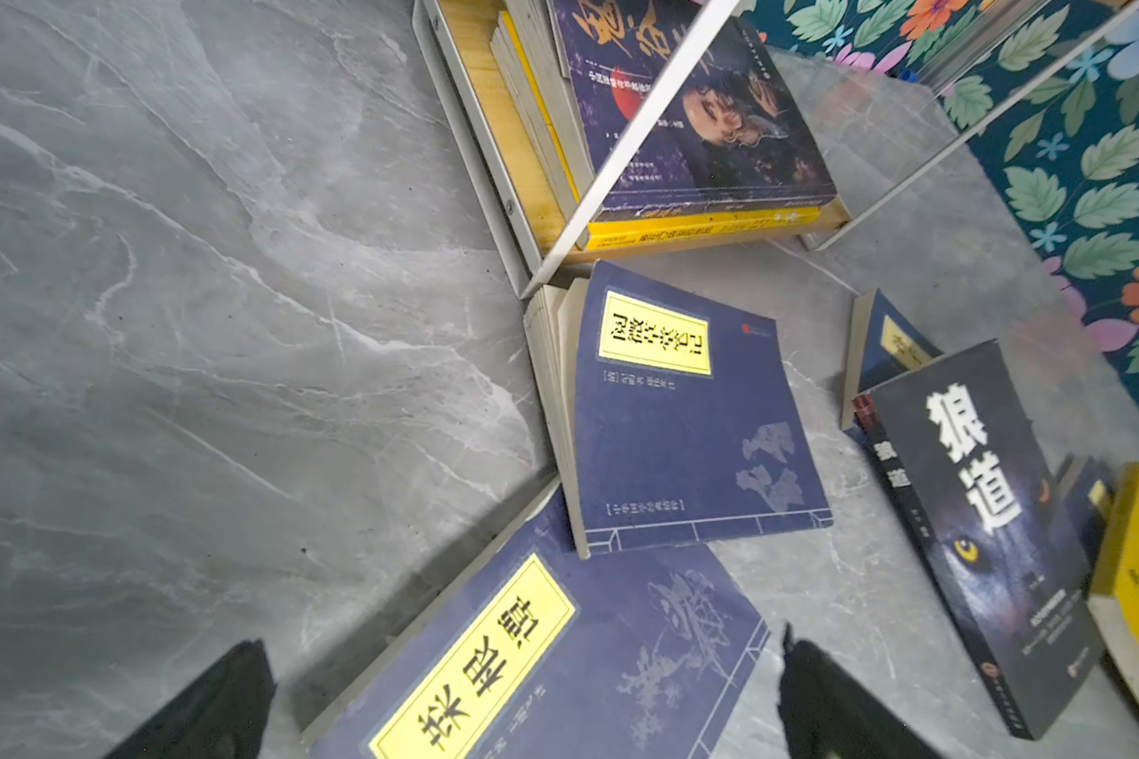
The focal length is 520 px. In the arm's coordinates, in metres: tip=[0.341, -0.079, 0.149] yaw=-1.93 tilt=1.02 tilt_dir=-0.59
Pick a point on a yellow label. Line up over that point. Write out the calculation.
Yellow label: at (426, 740)
Where the gripper would land: (408, 686)
Offset right in the image ≈ 0.009 m
Offset up in the image ≈ -0.016 m
Image right, in the arm's axes = (cos(yaw), sin(yaw)) = (cos(-1.93), sin(-1.93)) = (-0.352, -0.936)
Image up, in the arm's axes = (-sin(yaw), cos(yaw)) = (0.936, -0.352)
Move = offset right · image right + offset up · image up = 0.009 · (-0.352, -0.936) + (-0.016) · (0.936, -0.352) = (-0.018, -0.003) m
Target = tip + move = (0.341, -0.079) + (-0.018, -0.003) = (0.323, -0.082) m
Length of the move = √((-0.018)² + (-0.003)²) = 0.018 m
Lined up before the move (within 0.02 m)? 0.018 < 0.02, so yes
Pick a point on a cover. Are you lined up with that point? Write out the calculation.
Cover: at (691, 444)
Where the gripper would land: (408, 686)
Offset right in the image ≈ 0.141 m
Offset up in the image ≈ 0.106 m
Image right, in the arm's axes = (cos(yaw), sin(yaw)) = (cos(-1.93), sin(-1.93)) = (-0.352, -0.936)
Image up, in the arm's axes = (-sin(yaw), cos(yaw)) = (0.936, -0.352)
Move = offset right · image right + offset up · image up = 0.141 · (-0.352, -0.936) + 0.106 · (0.936, -0.352) = (0.050, -0.169) m
Target = tip + move = (0.341, -0.079) + (0.050, -0.169) = (0.391, -0.248) m
Length of the move = √(0.050² + (-0.169)²) = 0.176 m
Lined up (within 0.02 m)? 0.176 ≥ 0.02, so no
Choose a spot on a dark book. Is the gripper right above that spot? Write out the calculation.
Dark book: at (956, 448)
Where the gripper would land: (408, 686)
Offset right in the image ≈ 0.364 m
Offset up in the image ≈ 0.132 m
Image right, in the arm's axes = (cos(yaw), sin(yaw)) = (cos(-1.93), sin(-1.93)) = (-0.352, -0.936)
Image up, in the arm's axes = (-sin(yaw), cos(yaw)) = (0.936, -0.352)
Move = offset right · image right + offset up · image up = 0.364 · (-0.352, -0.936) + 0.132 · (0.936, -0.352) = (-0.005, -0.387) m
Target = tip + move = (0.341, -0.079) + (-0.005, -0.387) = (0.336, -0.466) m
Length of the move = √((-0.005)² + (-0.387)²) = 0.387 m
Lined up (within 0.02 m)? 0.387 ≥ 0.02, so no
